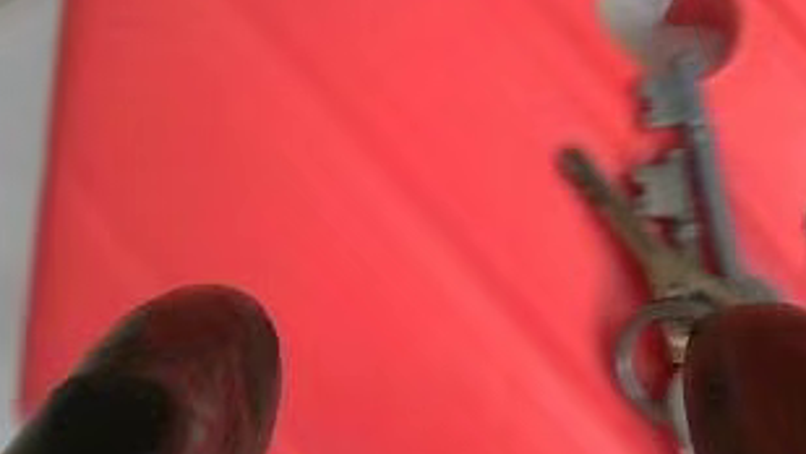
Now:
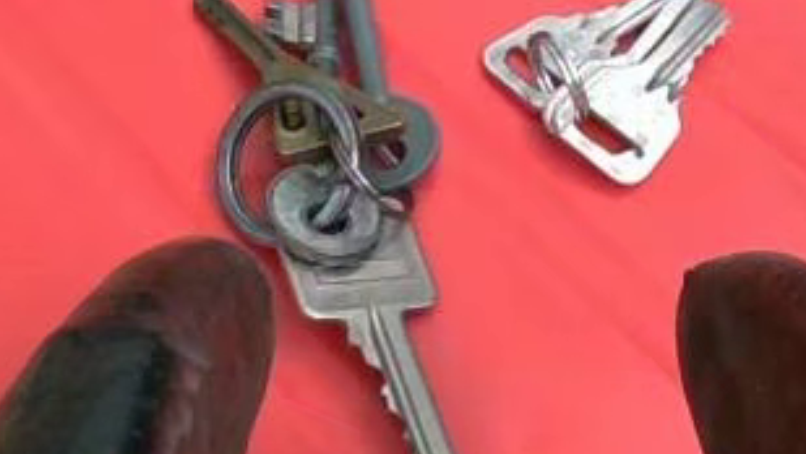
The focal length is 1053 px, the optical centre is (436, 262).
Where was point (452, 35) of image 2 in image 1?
[785, 193]
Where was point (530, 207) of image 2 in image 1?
out of view
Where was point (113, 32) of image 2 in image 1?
[493, 191]
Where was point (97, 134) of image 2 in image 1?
[499, 305]
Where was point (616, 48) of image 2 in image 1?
out of view
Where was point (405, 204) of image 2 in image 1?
hidden
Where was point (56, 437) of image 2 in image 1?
on the gripper
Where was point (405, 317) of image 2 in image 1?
out of view
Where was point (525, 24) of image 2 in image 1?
out of view
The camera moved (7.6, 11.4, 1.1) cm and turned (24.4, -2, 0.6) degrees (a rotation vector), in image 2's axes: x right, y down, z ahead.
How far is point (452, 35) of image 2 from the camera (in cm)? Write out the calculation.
Match in image 1: (785, 193)
Lens distortion: small
With the camera's turn undone = (785, 193) rotated by (-24.4, 2, -0.6) degrees = (853, 657)
Parallax in y = 657 - 35 = 622 px
Pixels from centre = 657 - 262 = 395 px
Depth = (focal length * move down - pixels from centre * move ahead) / parallax = (1053 * 11.4 - 395 * 1.1) / 622 = (12004.2 - 434.5) / 622 = 11569.7 / 622 = 18.6 cm
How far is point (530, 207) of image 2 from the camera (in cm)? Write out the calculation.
Match in image 1: out of view, so can't triangulate
Depth: about 16.9 cm
